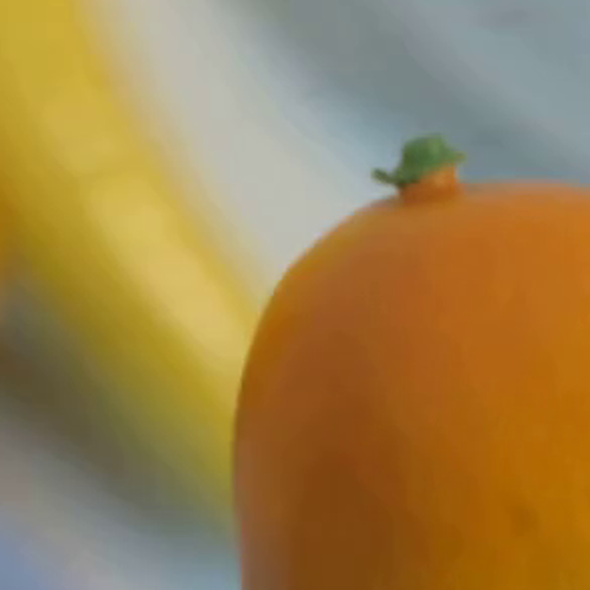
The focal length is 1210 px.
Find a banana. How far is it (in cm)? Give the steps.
Position in the image: (131, 278)
Edges: (25, 244), (164, 167)
Span in pixels = √((164 - 25)² + (244 - 167)²) = 159 px
Real span ≈ 2.9 cm
Depth = focal length · real span / span in pixels = 1210 · 2.9 / 159 = 22.1 cm
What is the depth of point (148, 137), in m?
0.218
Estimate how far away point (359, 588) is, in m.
0.097
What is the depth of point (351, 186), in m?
0.219
